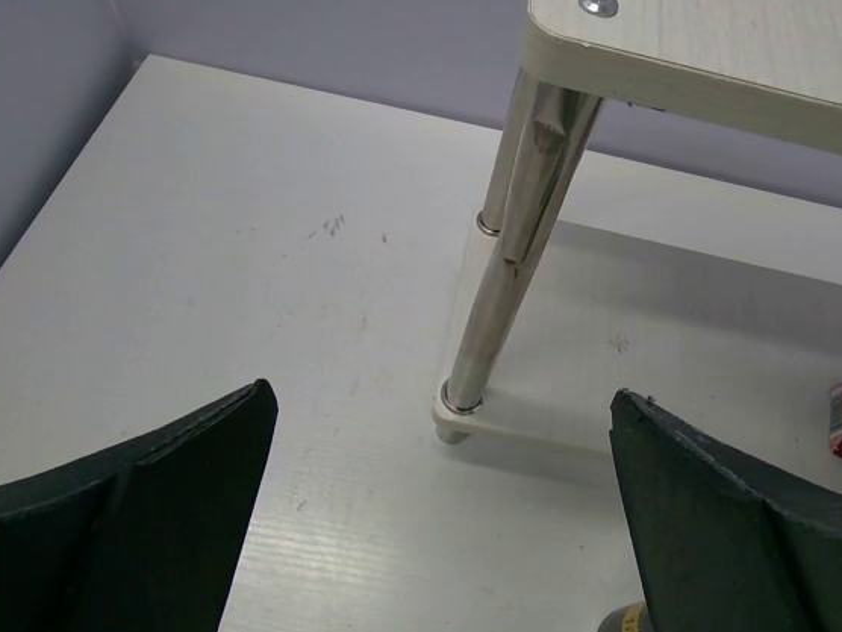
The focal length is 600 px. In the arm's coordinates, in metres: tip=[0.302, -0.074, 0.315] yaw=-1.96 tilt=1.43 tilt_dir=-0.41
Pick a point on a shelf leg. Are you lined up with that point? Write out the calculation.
Shelf leg: at (559, 122)
Going straight down, the gripper lands at: (381, 584)
Error right in the image ~ 0.035 m
Error up in the image ~ 0.097 m
Image right, in the arm's axes = (cos(yaw), sin(yaw)) = (cos(-1.96), sin(-1.96)) = (-0.379, -0.925)
Image up, in the arm's axes = (-sin(yaw), cos(yaw)) = (0.925, -0.379)
Move = error right * image right + error up * image up = 0.035 * (-0.379, -0.925) + 0.097 * (0.925, -0.379) = (0.076, -0.069) m
New position = tip + move = (0.302, -0.074) + (0.076, -0.069) = (0.378, -0.143) m
Length of the move = sqrt(0.076**2 + (-0.069)**2) = 0.103 m
Lined up (within 0.02 m)? 0.103 >= 0.02, so no
